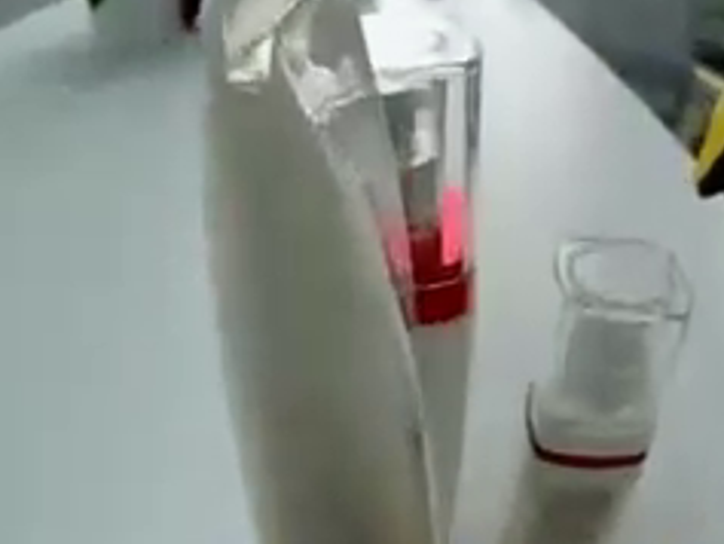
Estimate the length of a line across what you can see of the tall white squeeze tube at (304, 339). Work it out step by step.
True size ≈ 2.2 cm
Edge pixels: (220, 348), (406, 329)
Size in pixels = √((406 - 220)² + (348 - 329)²) = 187 px
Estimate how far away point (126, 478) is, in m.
0.237
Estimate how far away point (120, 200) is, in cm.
43.3
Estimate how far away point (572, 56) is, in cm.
68.9
